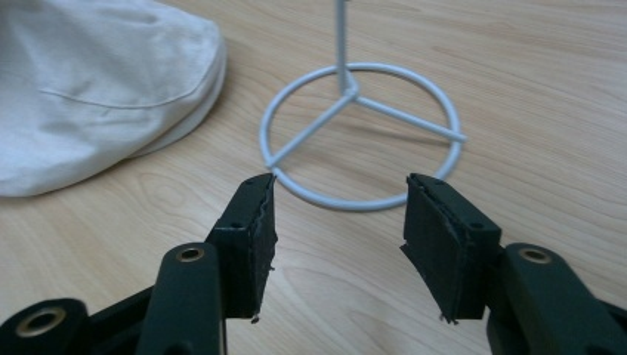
Q: How far off is the spot at 295,258 from whoever took this picture?
[A] 172 millimeters
[B] 41 millimeters
[C] 84 millimeters
A: A
Q: Estimate the depth separation of the spot at 33,39 relative to the spot at 308,301.
[A] 16 millimeters
[B] 31 millimeters
[C] 58 millimeters
A: C
Q: How far is the spot at 107,170 from me, looking through this camera?
[A] 225 millimeters
[B] 379 millimeters
A: A
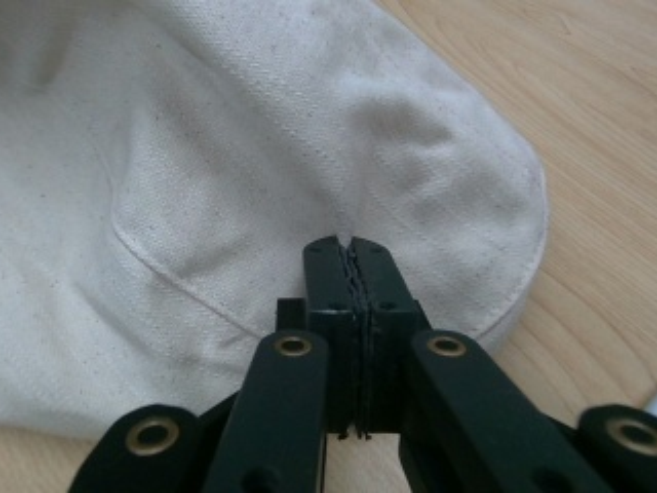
Q: How far off is the spot at 366,109 from whoever took this picture?
[A] 97 millimeters
[B] 159 millimeters
A: A
Q: Estimate the depth separation of the spot at 499,31 relative to the spot at 504,105.
[A] 21 millimeters
[B] 38 millimeters
A: B
Q: How far is the spot at 415,422 from me, looking through this camera?
[A] 36 millimeters
[B] 139 millimeters
[C] 71 millimeters
A: C
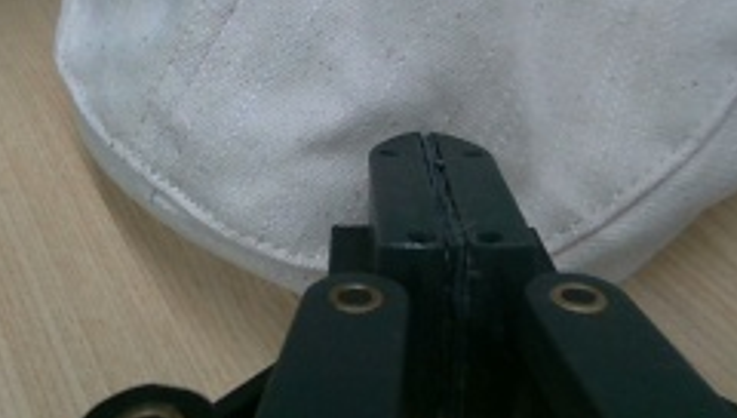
Q: How far off is the spot at 409,102 from whoever took this picture?
[A] 1130 millimeters
[B] 107 millimeters
[C] 516 millimeters
[D] 235 millimeters
A: B
Q: Estimate the depth separation of the spot at 53,106 relative to the spot at 615,407.
[A] 202 millimeters
[B] 112 millimeters
[C] 366 millimeters
A: B
Q: How far is the spot at 471,364 from me, looking through this camera?
[A] 77 millimeters
[B] 294 millimeters
[C] 39 millimeters
[D] 150 millimeters
A: A
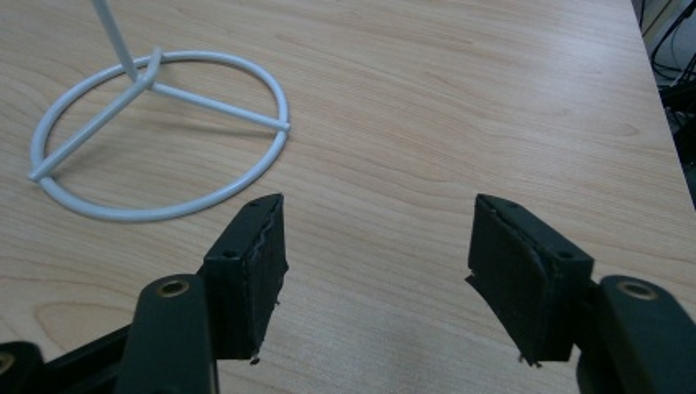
Q: How far off is the spot at 361,36 from whoever took this picture?
[A] 275 millimeters
[B] 564 millimeters
A: A
Q: Estimate the depth separation of the spot at 247,69 relative to the spot at 647,191.
[A] 82 millimeters
[B] 46 millimeters
A: B
Q: How far is the spot at 335,297 from me, looking through this camera?
[A] 253 millimeters
[B] 436 millimeters
[C] 751 millimeters
[D] 147 millimeters
A: D
